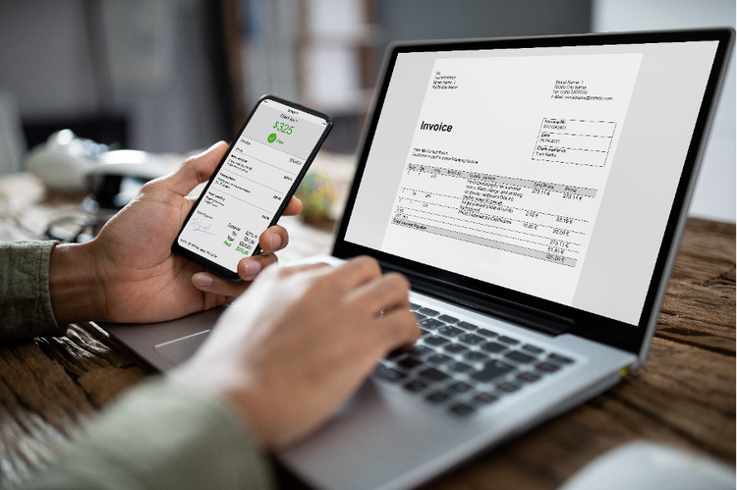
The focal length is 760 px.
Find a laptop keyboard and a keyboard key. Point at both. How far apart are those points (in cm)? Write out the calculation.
Laptop keyboard: at (465, 364), depth ≈ 51.6 cm
Keyboard key: at (492, 371), depth ≈ 50.6 cm
Difference in the image plane ≈ 1.7 cm
Depth difference = 51.6 - 50.6 = 1.0 cm
Total distance = √(difference in the image plane² + depth difference²) = √(1.7² + 1.0²) = 2.0 cm
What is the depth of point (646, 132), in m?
0.558
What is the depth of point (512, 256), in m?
0.607
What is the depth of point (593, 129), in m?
0.581
